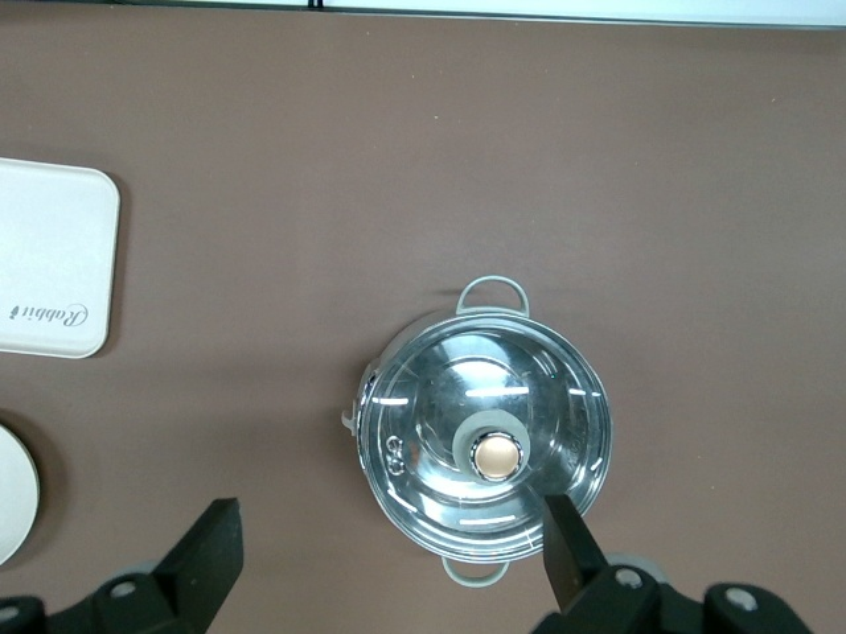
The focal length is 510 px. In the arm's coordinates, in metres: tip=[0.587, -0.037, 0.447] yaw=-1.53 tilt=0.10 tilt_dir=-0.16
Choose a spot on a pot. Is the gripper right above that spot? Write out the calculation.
Pot: at (485, 448)
Where the gripper would land: (405, 372)
Offset right in the picture ≈ 0.070 m
Offset up in the picture ≈ -0.057 m
Picture right, in the arm's axes = (cos(yaw), sin(yaw)) = (cos(-1.53), sin(-1.53)) = (0.041, -0.999)
Picture up, in the arm's axes = (-sin(yaw), cos(yaw)) = (0.999, 0.041)
Move = offset right × picture right + offset up × picture up = 0.070 × (0.041, -0.999) + (-0.057) × (0.999, 0.041) = (-0.054, -0.072) m
Target = tip + move = (0.587, -0.037) + (-0.054, -0.072) = (0.533, -0.109) m
Distance to move = √((-0.054)² + (-0.072)²) = 0.090 m
Lined up (within 0.02 m)? 0.090 ≥ 0.02, so no
